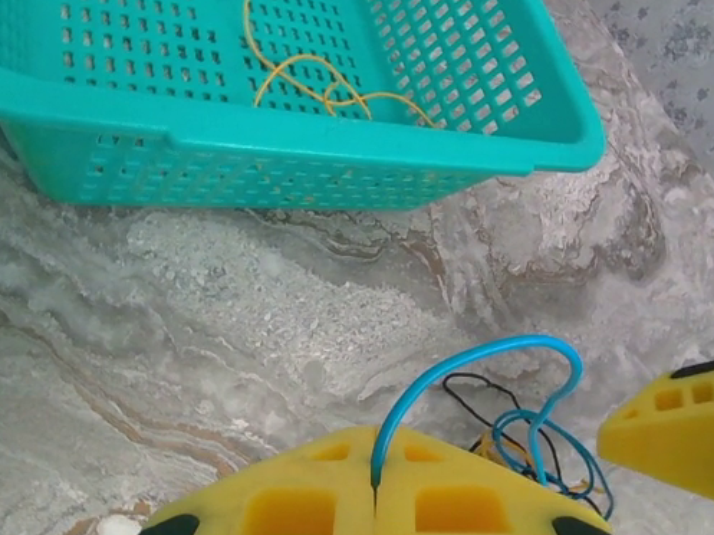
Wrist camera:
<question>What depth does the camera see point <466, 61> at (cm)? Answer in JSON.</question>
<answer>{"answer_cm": 30.7}</answer>
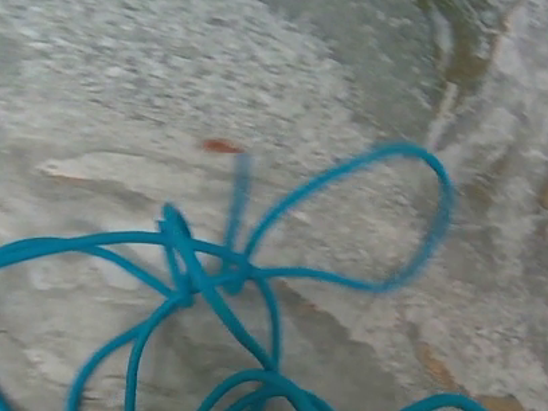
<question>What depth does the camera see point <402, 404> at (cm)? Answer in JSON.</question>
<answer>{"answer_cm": 10.4}</answer>
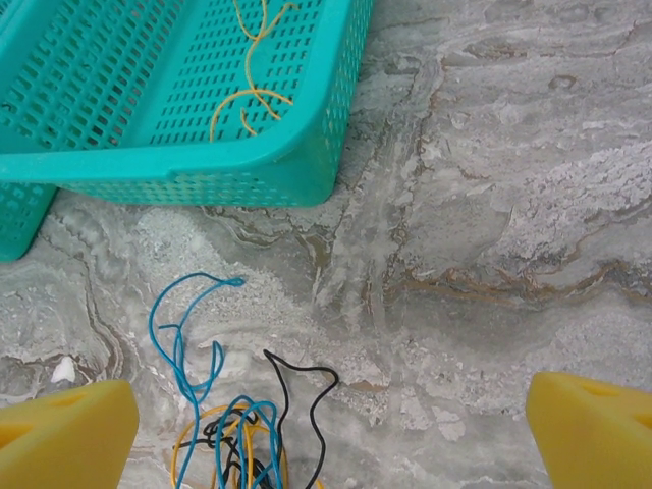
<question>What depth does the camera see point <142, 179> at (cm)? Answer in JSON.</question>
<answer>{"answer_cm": 17.2}</answer>
